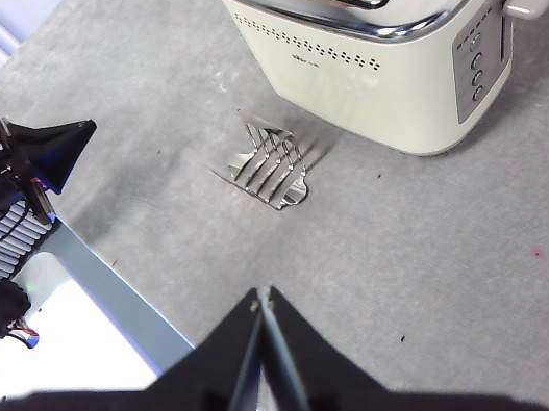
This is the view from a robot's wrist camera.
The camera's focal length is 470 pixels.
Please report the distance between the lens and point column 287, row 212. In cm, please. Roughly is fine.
51 centimeters.
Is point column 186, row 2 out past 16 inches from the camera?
Yep.
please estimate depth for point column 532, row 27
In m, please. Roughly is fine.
0.50 meters.
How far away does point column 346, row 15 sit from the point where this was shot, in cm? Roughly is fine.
35 centimeters.
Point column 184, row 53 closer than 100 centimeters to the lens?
Yep.
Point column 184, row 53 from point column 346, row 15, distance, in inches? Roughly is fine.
16 inches.
